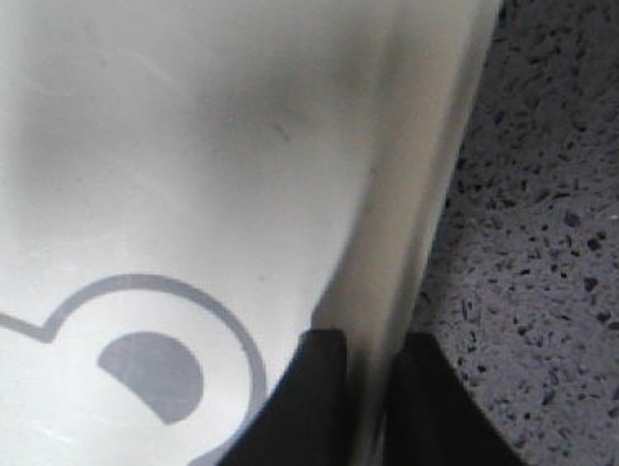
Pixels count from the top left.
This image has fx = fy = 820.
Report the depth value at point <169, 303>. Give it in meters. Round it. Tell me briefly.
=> Looks like 0.14 metres.
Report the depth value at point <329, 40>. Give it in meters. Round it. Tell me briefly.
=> Looks like 0.11 metres.
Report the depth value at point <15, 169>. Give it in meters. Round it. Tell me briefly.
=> Looks like 0.13 metres.
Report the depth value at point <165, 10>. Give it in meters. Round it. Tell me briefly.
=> Looks like 0.12 metres.
